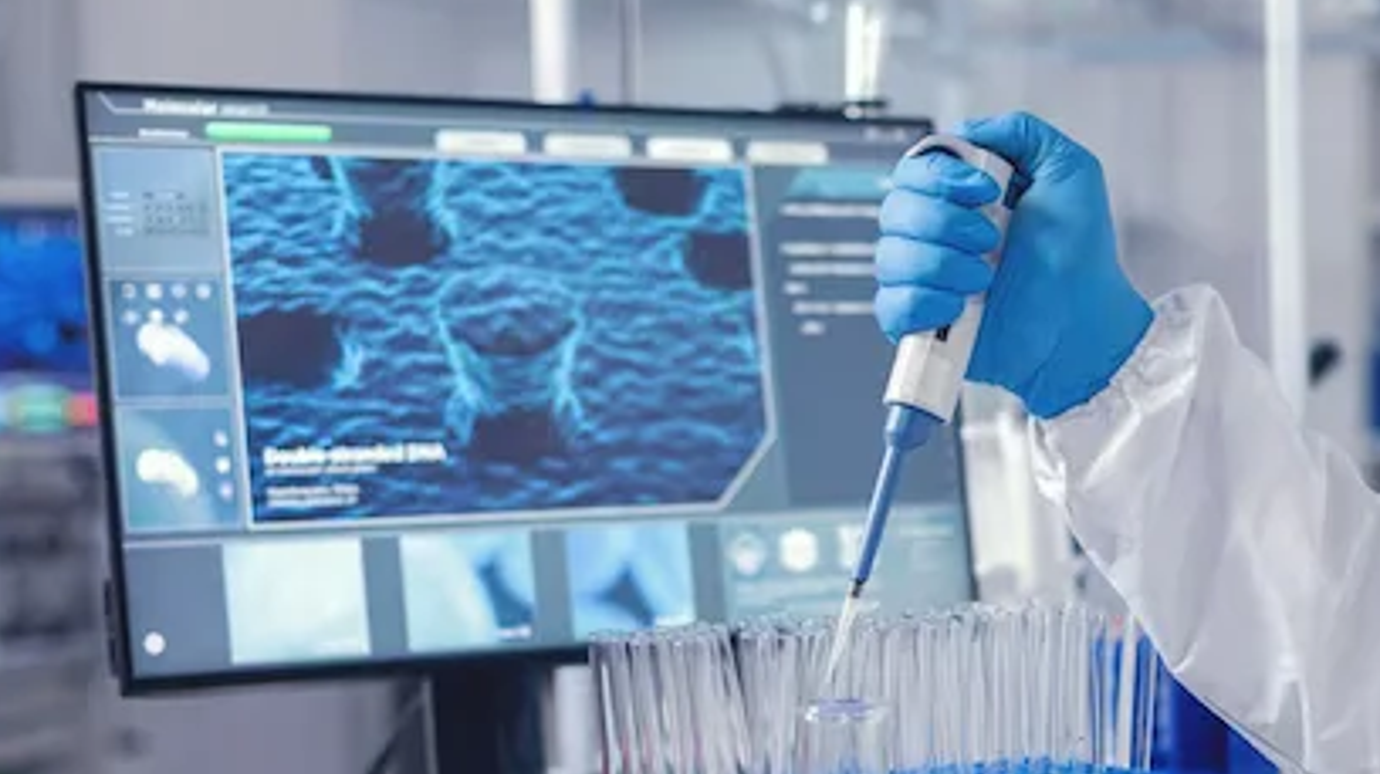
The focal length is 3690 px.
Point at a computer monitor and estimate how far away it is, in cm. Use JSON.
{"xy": [485, 376], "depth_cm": 189.0}
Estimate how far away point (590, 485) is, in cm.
191.7
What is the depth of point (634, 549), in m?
1.927
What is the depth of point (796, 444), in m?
1.986
